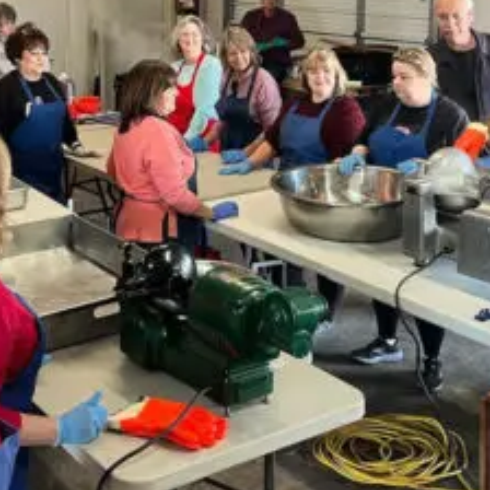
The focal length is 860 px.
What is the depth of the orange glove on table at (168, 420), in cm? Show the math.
Endpoints: (120, 410), (225, 436)
Physical size ≈ 24.4 cm
Apparent size = √((225 - 120)² + (436 - 410)²) = 108 px
Distance = focal length × physical size / apparent size = 860 × 24.4 / 108 = 194.3 cm
